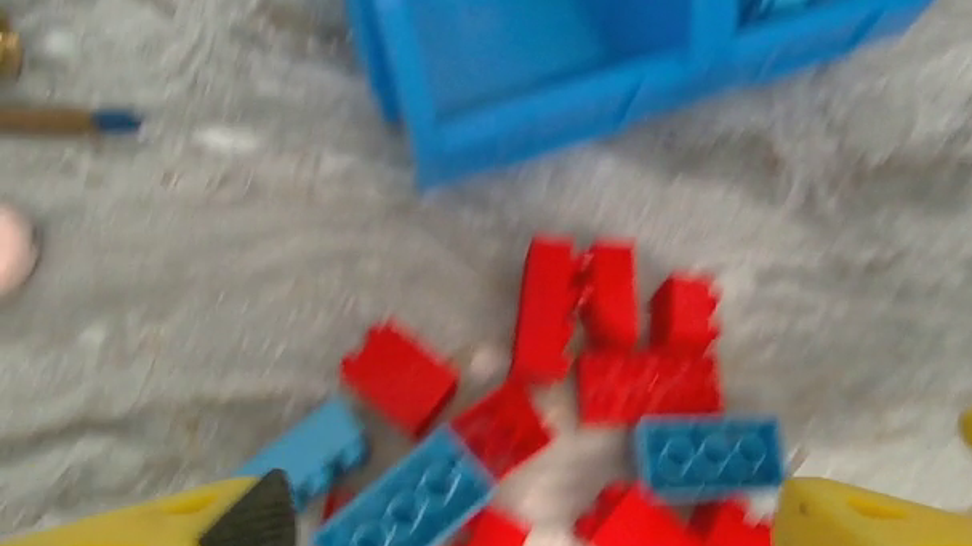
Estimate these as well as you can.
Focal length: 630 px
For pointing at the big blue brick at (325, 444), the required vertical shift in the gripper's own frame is down.
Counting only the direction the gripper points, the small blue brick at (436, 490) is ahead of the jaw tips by 0.11m.
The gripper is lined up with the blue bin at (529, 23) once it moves 0.00m to the right and 0.05m up.
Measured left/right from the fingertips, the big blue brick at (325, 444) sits 0.08m to the left.
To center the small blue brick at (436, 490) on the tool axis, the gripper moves 0.03m to the left and 0.10m down.
